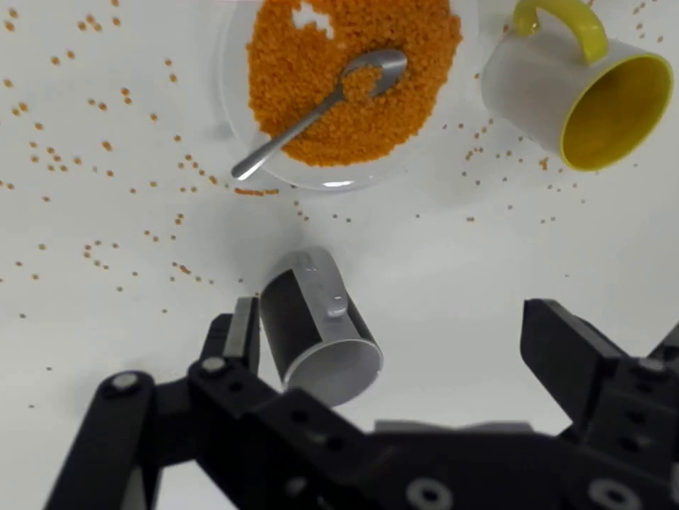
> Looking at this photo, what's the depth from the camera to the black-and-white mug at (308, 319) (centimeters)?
39.0
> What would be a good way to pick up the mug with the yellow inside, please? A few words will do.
Grip it by its yellow handle.
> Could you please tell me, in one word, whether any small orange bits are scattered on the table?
Yes
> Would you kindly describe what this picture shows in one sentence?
A black robot gripper is above a white table with two mugs lying on their sides, a dish of orange grains with a metal spoon in it, and some grains spilled around.
